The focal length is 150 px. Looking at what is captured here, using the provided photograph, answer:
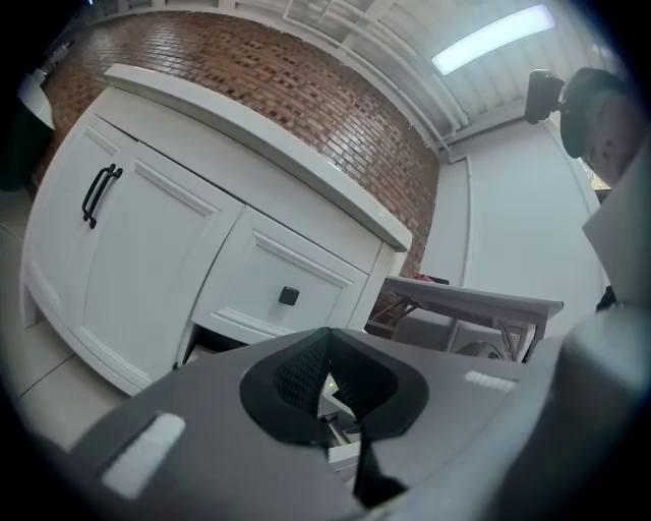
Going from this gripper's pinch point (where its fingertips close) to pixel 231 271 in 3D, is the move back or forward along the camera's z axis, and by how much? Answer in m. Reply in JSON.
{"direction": "forward", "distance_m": 0.125}

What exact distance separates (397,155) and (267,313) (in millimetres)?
1680

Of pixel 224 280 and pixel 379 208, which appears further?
pixel 379 208

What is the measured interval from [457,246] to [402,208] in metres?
0.641

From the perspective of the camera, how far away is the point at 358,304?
35.3 cm

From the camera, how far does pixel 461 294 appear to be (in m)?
0.461

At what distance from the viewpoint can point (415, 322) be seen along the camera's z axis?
3.557ft

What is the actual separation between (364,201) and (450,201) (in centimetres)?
179.1

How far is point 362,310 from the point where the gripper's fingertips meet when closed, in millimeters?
271

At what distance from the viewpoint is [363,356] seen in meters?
0.071

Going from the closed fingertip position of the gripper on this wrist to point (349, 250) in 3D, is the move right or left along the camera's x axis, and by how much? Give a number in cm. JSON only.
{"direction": "right", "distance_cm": 4.2}

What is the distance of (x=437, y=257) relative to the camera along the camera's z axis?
4.259 feet

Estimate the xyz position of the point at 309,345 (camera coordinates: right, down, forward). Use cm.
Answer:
(-1.0, 4.9, 8.2)

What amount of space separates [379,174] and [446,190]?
3.511 ft

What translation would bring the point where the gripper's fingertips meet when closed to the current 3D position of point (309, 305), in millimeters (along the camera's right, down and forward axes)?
(-42, 37, 190)

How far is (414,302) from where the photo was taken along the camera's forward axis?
37.97 inches

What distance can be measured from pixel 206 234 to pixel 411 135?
2185 millimetres

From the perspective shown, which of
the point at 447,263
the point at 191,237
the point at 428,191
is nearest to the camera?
the point at 191,237

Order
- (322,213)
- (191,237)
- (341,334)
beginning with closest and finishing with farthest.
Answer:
(341,334) → (191,237) → (322,213)

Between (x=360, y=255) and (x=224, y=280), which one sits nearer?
(x=224, y=280)

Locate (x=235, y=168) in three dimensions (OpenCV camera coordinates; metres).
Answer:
(-0.163, -0.166, 0.227)

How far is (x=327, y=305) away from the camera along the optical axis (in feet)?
1.039

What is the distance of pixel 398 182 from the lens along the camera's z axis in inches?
48.67

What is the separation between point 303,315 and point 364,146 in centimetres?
133.1

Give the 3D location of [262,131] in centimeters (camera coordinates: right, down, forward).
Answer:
(-10.9, -22.3, 20.7)

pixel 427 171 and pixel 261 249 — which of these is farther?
pixel 427 171

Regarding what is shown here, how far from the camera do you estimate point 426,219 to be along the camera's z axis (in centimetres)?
146.3
